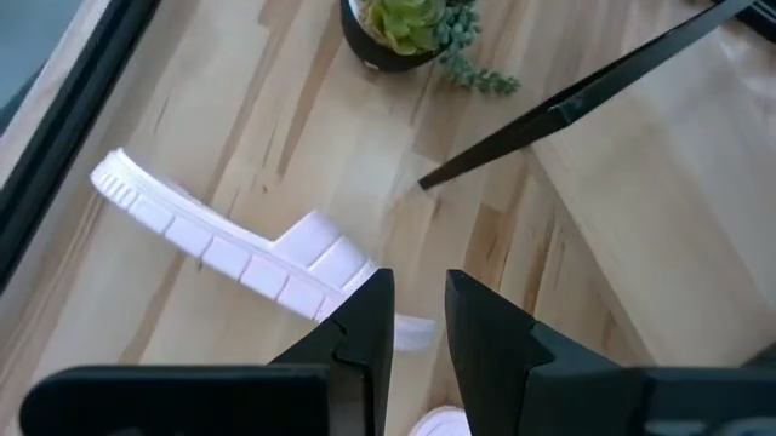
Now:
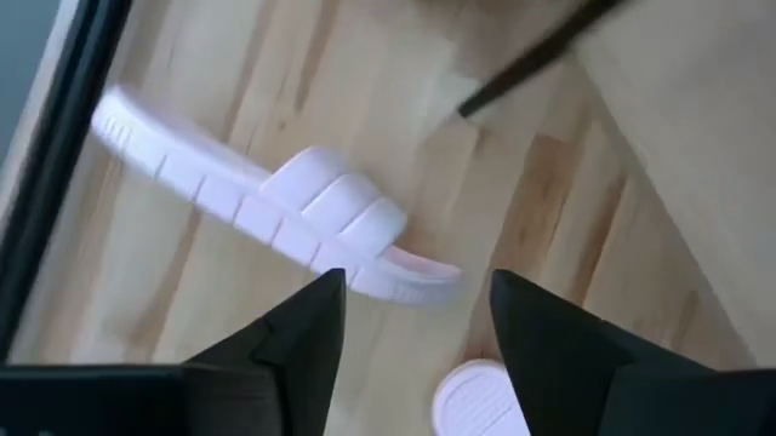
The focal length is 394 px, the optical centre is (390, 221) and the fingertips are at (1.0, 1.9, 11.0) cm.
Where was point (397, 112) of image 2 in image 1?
[367, 182]
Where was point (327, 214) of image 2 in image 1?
[332, 271]
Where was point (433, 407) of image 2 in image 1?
out of view
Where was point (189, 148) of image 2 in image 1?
[198, 210]
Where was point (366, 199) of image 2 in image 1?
[363, 257]
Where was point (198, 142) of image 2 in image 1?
[197, 203]
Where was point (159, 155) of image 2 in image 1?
[167, 216]
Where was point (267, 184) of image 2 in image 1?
[276, 244]
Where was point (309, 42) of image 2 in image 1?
[291, 120]
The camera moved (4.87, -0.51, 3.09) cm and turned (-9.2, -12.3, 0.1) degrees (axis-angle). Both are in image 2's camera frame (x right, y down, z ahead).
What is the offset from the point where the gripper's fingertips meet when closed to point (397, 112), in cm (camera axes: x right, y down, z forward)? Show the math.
Same point in image 1: (367, 182)
Lens distortion: small
With the camera's turn undone = (367, 182) rotated by (9.2, 12.3, -0.1) degrees = (453, 115)
Disparity in x = 453 - 397 = 56 px
Pixels from centre = 453 - 390 = 63 px
Depth = (focal length · move right - pixels from centre · move ahead) / disparity = (394 · 4.87 - 63 · 3.09) / 56 = (1918.78 - 194.67) / 56 = 1724.11 / 56 = 30.8 cm
Right of the camera = (x - centre x) · depth / focal length = (397 - 390) · 30.8 / 394 = 0.5 cm
Down from the camera = (y - centre y) · depth / focal length = (112 - 221) · 30.8 / 394 = -8.5 cm
Offset = (right, down, depth) - fingertips = (0.5, -8.5, 30.8) - (1.0, 1.9, 11.0) = (-0.5, -10.4, 19.8) cm
Would closing now pinch that exact spot? no
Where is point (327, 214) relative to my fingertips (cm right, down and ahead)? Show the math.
Same point in image 1: (332, 271)
Lens distortion: small
With the camera's turn undone = (332, 271) rotated by (9.2, 12.3, -0.1) degrees = (417, 207)
Disparity in x = 417 - 327 = 90 px
Pixels from centre = 417 - 390 = 27 px
Depth = (focal length · move right - pixels from centre · move ahead) / disparity = (394 · 4.87 - 27 · 3.09) / 90 = (1918.78 - 83.43) / 90 = 1835.35 / 90 = 20.4 cm
Right of the camera = (x - centre x) · depth / focal length = (327 - 390) · 20.4 / 394 = -3.3 cm
Down from the camera = (y - centre y) · depth / focal length = (214 - 221) · 20.4 / 394 = -0.4 cm
Offset = (right, down, depth) - fingertips = (-3.3, -0.4, 20.4) - (1.0, 1.9, 11.0) = (-4.3, -2.3, 9.4) cm
Would closing now pinch that exact spot? no
